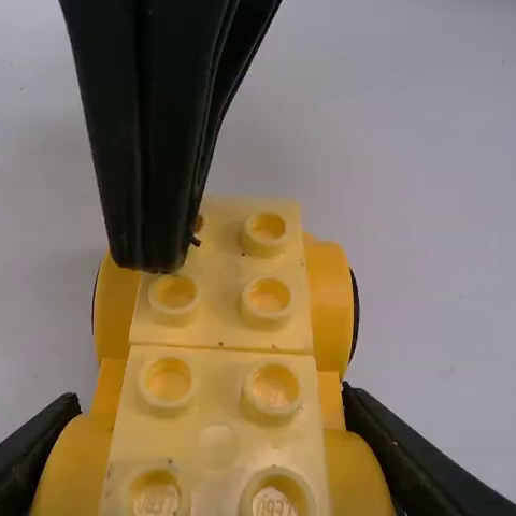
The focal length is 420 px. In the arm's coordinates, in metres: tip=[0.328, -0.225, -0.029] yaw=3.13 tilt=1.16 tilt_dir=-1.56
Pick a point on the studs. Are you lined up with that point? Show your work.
Studs: at (266, 300)
Where the gripper would land if lowered vertically: (212, 414)
Gap right in the picture ≈ 0.012 m
Gap up in the picture ≈ 0.009 m
Picture right, in the arm's axes = (cos(yaw), sin(yaw)) = (cos(3.13), sin(3.13)) = (-1.000, 0.012)
Picture up, in the arm's axes = (-sin(yaw), cos(yaw)) = (-0.012, -1.000)
Move = gap right · picture right + gap up · picture up = 0.012 · (-1.000, 0.012) + 0.009 · (-0.012, -1.000) = (-0.012, -0.009) m
New position = tip + move = (0.328, -0.225) + (-0.012, -0.009) = (0.316, -0.234) m
Distance to move = √((-0.012)² + (-0.009)²) = 0.015 m
Lined up (within 0.02 m)? 0.015 < 0.02, so yes
